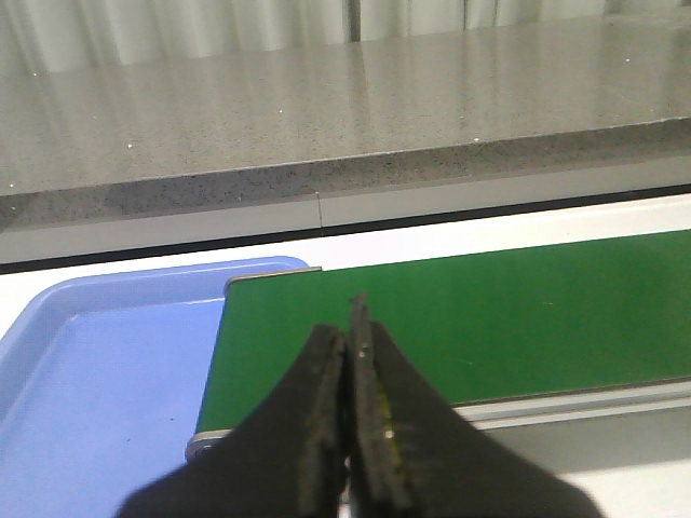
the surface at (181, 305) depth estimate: 0.521m.
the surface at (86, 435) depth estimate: 0.392m.
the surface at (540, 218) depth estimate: 0.609m.
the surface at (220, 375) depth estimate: 0.343m.
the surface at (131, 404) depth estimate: 0.415m.
